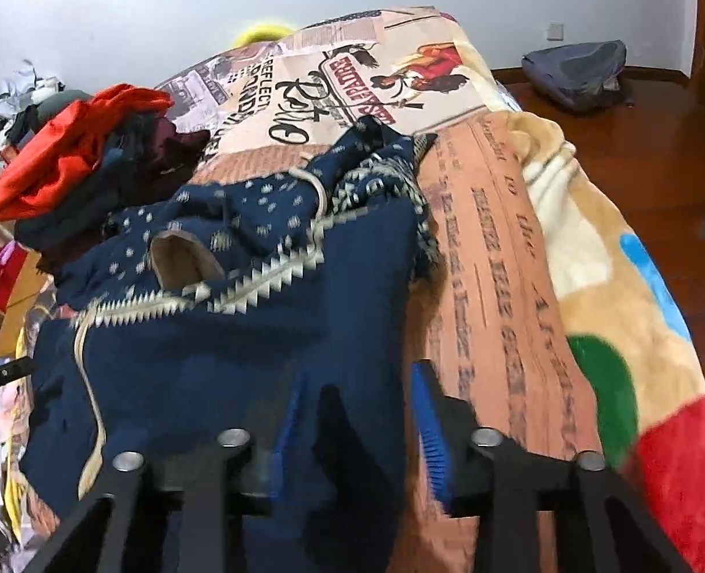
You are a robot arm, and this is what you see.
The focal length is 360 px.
**Question:** Locate a grey bag and estimate the distance from the camera (cm).
**Answer:** (573, 70), 92.9 cm

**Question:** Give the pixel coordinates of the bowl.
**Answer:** Not in this picture

**Question:** Where in the image can you see the printed orange blanket?
**Answer:** (504, 271)

**Question:** Depth reading at the spot at (401, 270)? Answer in cm. Digits only.
**Answer:** 15.4

**Question:** What's the as-the-crow-flies distance from the spot at (292, 99) to the spot at (355, 37)? Answer in cm. Digits only.
**Answer:** 20.1

